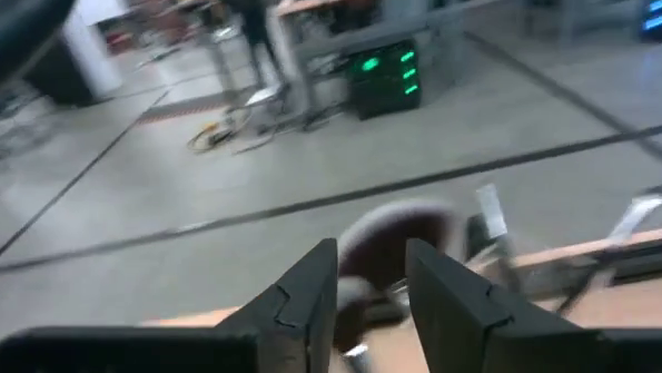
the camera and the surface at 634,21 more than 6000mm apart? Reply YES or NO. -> NO.
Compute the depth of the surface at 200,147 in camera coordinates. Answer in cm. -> 296.7
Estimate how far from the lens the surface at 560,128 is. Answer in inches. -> 76.6
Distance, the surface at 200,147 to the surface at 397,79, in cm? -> 164.6
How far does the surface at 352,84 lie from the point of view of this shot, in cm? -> 257.1
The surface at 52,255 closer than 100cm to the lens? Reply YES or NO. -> NO.
